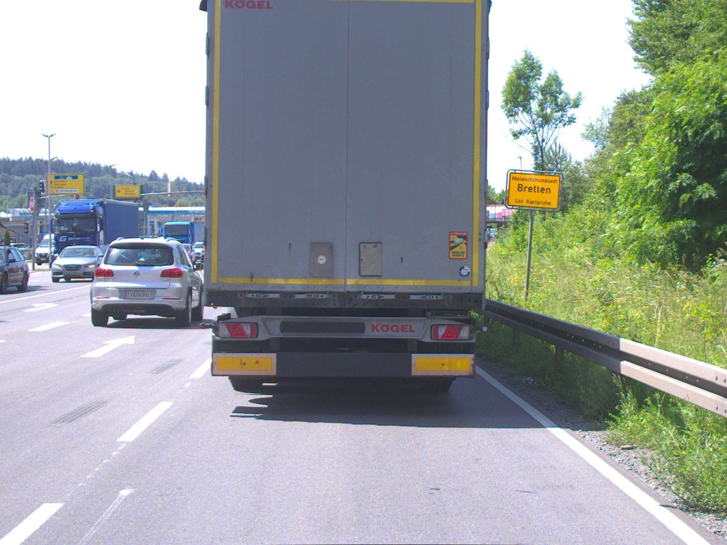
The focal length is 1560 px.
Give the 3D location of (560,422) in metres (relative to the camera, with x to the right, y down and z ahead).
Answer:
(1.78, 1.35, 14.05)

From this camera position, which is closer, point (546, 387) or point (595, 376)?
point (595, 376)

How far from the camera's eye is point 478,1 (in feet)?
45.3

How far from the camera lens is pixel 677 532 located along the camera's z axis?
27.8 feet

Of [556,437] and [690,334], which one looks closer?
[556,437]

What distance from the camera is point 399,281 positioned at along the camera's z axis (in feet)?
45.2

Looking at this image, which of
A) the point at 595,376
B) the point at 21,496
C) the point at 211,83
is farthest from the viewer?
the point at 595,376

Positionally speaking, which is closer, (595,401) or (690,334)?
(595,401)

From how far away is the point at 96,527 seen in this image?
8.70 metres

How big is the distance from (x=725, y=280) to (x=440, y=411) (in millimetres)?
12720

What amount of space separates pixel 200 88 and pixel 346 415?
3.22 m

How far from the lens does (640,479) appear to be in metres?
10.6

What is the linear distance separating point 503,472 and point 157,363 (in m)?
9.93

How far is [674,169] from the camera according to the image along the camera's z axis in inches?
1111

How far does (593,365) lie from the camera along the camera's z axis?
15003 mm

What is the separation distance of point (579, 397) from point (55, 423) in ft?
19.0

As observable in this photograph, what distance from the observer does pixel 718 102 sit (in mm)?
27295

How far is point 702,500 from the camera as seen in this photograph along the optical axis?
928 cm

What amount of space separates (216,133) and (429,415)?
10.6 ft

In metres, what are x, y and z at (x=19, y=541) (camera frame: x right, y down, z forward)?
(-1.81, 1.40, 8.20)

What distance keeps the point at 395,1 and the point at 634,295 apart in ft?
53.4

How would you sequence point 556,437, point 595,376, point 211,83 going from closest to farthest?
point 556,437 → point 211,83 → point 595,376

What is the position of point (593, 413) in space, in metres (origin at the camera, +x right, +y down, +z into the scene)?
(2.20, 1.34, 14.88)
